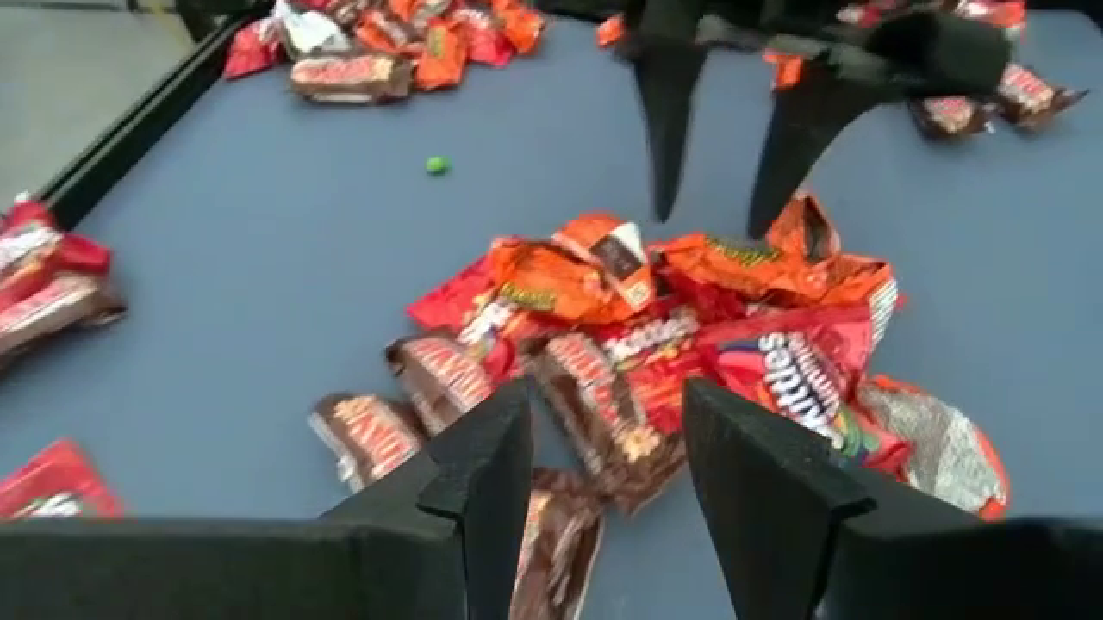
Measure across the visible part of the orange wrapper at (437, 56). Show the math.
True size ≈ 3.4 cm
Edges: (422, 52), (464, 64)
Size in the image = sqrt((464 - 422)^2 + (64 - 52)^2) = 44 px
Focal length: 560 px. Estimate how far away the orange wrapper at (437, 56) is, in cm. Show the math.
Distance = focal length * true size / size in the image = 560 * 3.4 / 44 = 43.3 cm
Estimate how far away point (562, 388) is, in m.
0.245
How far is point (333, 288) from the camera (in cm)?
31.4
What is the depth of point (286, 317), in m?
0.301
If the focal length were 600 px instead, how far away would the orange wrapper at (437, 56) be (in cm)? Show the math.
Distance = focal length * true size / size in the image = 600 * 3.4 / 44 = 46.4 cm
